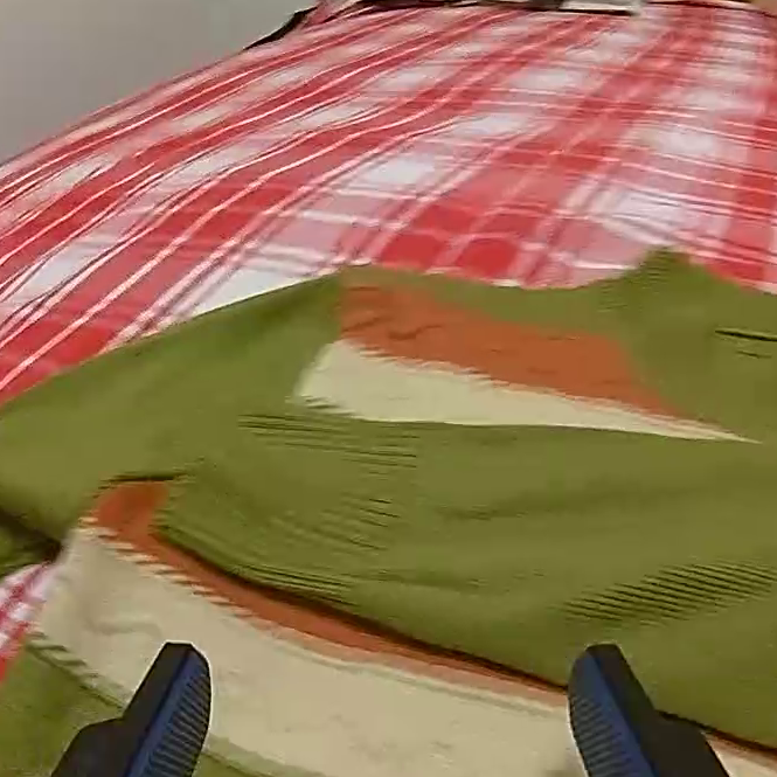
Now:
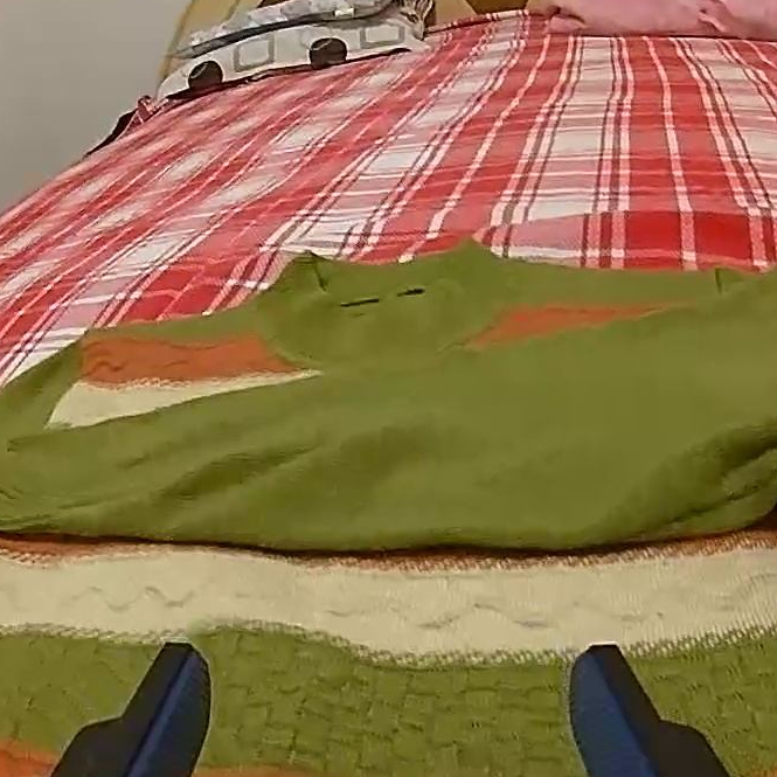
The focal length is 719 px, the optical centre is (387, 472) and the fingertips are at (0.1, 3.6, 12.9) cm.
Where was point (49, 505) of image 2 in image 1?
[334, 554]
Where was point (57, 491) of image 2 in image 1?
[347, 532]
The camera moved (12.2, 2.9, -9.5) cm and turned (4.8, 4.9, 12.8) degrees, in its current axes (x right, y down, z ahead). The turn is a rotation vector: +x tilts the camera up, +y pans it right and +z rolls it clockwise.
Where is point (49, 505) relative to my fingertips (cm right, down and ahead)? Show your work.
Same point in image 1: (334, 554)
Lens distortion: too large to triangulate
Depth: about 27.6 cm
Right of the camera: about -14.1 cm
Down from the camera: about 1.4 cm
Offset = (right, down, depth) - fingertips = (-14.1, 1.4, 27.6) - (0.1, 3.6, 12.9) = (-14.2, -2.2, 14.7) cm
Between the fingers? no
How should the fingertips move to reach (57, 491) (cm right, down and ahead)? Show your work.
Same point in image 1: (347, 532)
Lens distortion: too large to triangulate
Depth: about 28.7 cm
Right of the camera: about -14.2 cm
Down from the camera: about 0.8 cm
Offset = (right, down, depth) - fingertips = (-14.2, 0.8, 28.7) - (0.1, 3.6, 12.9) = (-14.3, -2.8, 15.8) cm
Between the fingers? no
